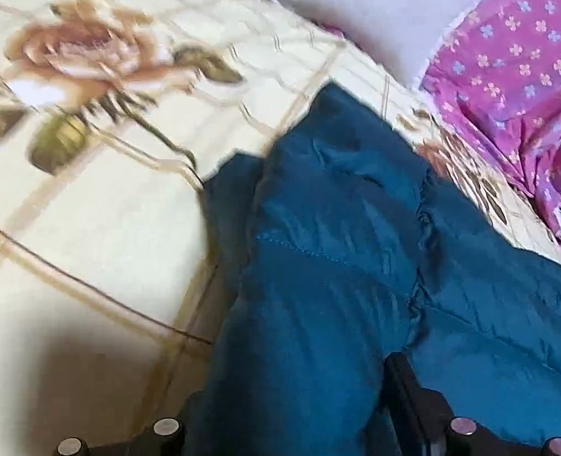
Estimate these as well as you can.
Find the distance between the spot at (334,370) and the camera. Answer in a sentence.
The estimated depth of the spot at (334,370) from the camera is 9 centimetres.

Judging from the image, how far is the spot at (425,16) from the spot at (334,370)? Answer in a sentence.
The segment joining the spot at (425,16) and the spot at (334,370) has a length of 79 centimetres.

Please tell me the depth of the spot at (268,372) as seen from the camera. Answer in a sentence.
The z-distance from the camera to the spot at (268,372) is 8 centimetres.

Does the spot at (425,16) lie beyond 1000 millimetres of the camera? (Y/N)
N

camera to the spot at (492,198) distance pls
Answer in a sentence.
The spot at (492,198) has a depth from the camera of 55 centimetres.

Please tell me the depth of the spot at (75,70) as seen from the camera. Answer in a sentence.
The range from the camera to the spot at (75,70) is 22 centimetres.

